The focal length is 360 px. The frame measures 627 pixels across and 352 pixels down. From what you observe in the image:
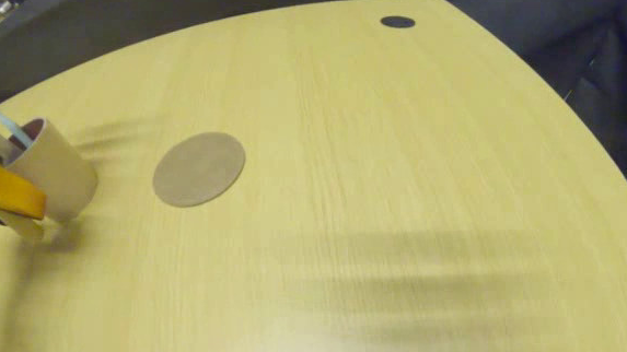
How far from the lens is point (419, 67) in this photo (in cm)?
40.4

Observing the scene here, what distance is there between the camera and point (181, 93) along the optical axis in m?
0.44

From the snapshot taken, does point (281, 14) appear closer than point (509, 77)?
No

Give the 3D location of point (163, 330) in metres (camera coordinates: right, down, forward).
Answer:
(-0.115, 0.128, 0.222)

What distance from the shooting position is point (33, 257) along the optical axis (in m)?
0.29

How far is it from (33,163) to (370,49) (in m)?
0.42

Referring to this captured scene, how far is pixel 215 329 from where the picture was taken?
0.22 m

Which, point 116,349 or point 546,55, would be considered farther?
point 546,55

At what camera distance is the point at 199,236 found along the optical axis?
0.28 meters

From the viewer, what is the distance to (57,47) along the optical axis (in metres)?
0.57

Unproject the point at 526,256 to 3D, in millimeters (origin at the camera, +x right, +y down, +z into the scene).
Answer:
(163, 63, 225)

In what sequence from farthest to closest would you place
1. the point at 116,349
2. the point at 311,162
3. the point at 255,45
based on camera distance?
1. the point at 255,45
2. the point at 311,162
3. the point at 116,349

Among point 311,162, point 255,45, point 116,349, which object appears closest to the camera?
point 116,349

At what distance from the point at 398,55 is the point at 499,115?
16.6cm

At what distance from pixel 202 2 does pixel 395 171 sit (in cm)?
54.0

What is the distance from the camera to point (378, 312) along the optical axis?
0.21m

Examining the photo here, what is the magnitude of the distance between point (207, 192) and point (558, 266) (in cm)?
30.6

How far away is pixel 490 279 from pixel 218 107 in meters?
0.35

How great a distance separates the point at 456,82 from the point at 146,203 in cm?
36.8

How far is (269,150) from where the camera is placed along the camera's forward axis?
334mm

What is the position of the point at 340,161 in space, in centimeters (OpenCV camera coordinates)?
(2.4, -1.5, 31.2)

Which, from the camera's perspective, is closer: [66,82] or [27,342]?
[27,342]

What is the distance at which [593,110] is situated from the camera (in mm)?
630
